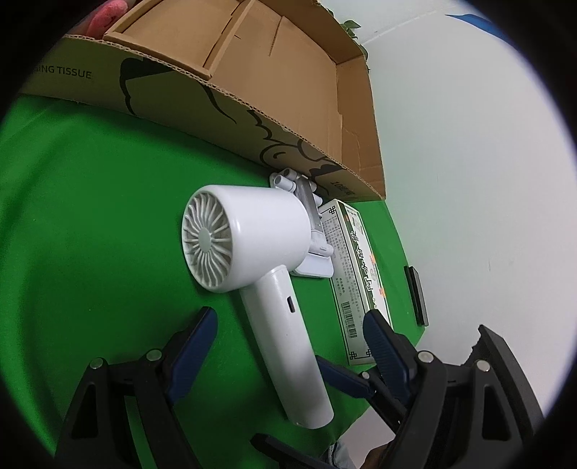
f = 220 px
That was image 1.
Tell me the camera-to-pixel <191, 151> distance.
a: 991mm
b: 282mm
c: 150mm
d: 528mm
c: 150mm
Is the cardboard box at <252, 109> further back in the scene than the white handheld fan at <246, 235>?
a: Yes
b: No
a: Yes
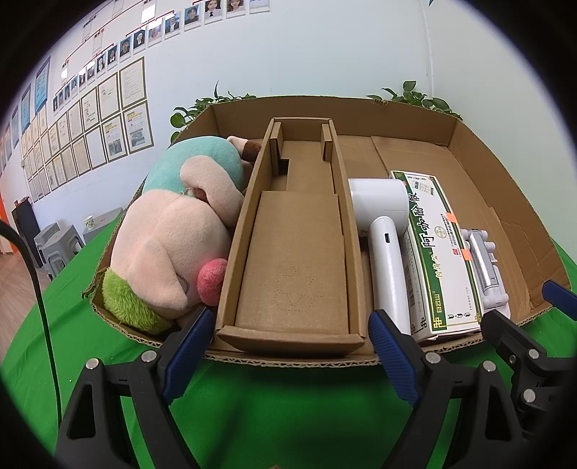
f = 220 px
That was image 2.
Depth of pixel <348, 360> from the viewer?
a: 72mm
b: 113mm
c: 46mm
b: 113mm
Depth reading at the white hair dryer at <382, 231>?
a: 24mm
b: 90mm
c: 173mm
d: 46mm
c: 173mm
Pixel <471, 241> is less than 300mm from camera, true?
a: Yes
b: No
a: Yes
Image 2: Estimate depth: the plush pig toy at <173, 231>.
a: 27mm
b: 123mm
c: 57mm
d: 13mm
b: 123mm
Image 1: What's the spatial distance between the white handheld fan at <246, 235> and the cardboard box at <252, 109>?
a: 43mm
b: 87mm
b: 87mm
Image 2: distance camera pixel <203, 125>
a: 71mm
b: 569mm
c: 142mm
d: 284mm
d: 284mm
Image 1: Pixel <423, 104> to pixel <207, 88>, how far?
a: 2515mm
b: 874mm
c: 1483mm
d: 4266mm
b: 874mm
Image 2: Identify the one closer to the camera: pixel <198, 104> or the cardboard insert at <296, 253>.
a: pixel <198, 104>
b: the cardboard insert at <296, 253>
b: the cardboard insert at <296, 253>
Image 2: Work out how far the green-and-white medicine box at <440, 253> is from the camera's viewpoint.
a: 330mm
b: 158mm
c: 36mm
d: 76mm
b: 158mm
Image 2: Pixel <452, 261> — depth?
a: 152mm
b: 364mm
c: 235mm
a: 152mm
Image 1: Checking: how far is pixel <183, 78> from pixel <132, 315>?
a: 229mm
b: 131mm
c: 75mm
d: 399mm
b: 131mm
